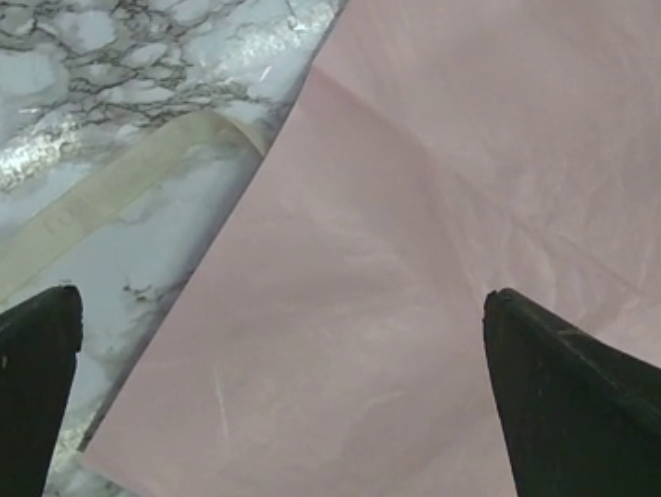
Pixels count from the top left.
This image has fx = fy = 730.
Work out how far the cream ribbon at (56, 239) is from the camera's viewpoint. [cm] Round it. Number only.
39
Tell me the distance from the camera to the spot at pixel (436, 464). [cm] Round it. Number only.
49
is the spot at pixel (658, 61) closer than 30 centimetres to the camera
No.
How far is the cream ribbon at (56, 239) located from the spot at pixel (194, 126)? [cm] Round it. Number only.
10
